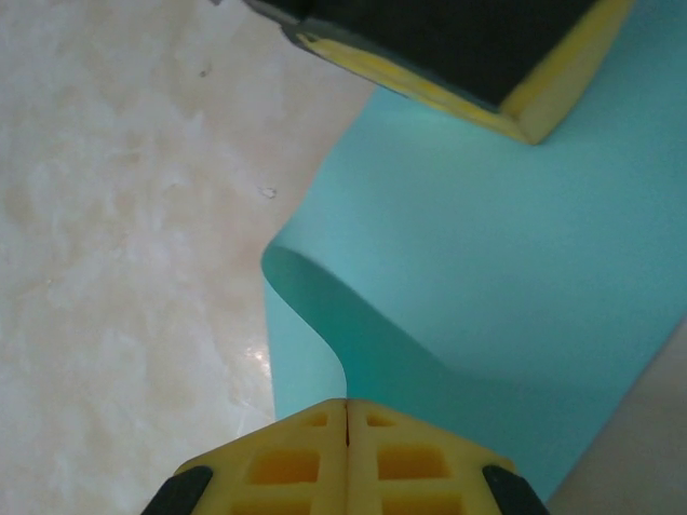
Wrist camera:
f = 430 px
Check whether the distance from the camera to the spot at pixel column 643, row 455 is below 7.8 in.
Yep.
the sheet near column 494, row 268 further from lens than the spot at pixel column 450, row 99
Yep.
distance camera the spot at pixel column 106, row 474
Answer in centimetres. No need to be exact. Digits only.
15
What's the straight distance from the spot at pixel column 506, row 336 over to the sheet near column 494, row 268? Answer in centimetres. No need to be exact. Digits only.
2
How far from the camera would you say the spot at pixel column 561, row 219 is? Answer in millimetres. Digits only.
106
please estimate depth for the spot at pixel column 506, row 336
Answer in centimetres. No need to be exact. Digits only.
11
